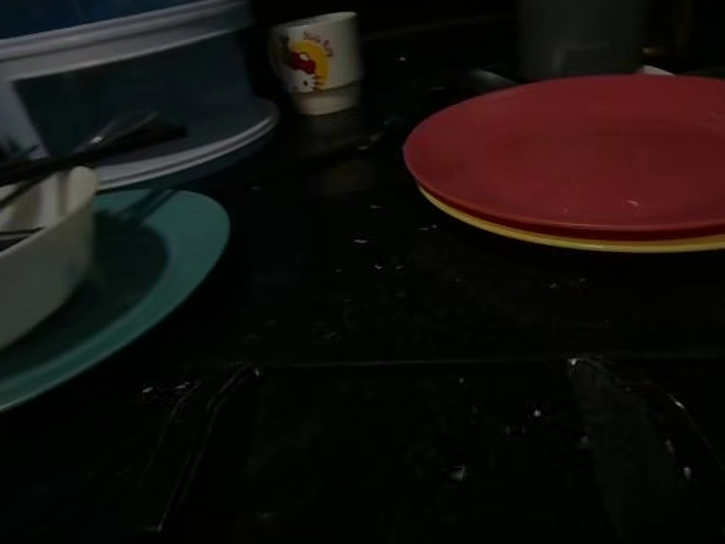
(1) Work out how far the point at x=53, y=147 is from the camera's viewpoint. (in m) Leave out the unit.
Solution: 0.416
(2) Camera-to-point at x=624, y=192 range (m)? Leave out the unit.
Solution: 0.281
(3) How much depth separates the point at x=681, y=94 from the point at x=620, y=11 (m)? Leave out the unit.
Solution: 0.112
(4) Depth of the point at x=699, y=228 from the viewer (m)? Leave out the unit.
Solution: 0.206
(5) depth of the plates at pixel x=617, y=155
(in m) Leave out the unit.
Solution: 0.325
(6) Straight-line distance, the point at x=385, y=272 to the plates at pixel x=617, y=155 (m)? Leave out the unit.
Solution: 0.171
(7) For my depth test, please say which of the point at x=385, y=272 and the point at x=631, y=68 is the farther object.
Solution: point at x=631, y=68
(8) How far would I have to move to get from the point at x=631, y=68 to the point at x=681, y=94 in a straight line (m)? Leave out the unit.
Solution: 0.163
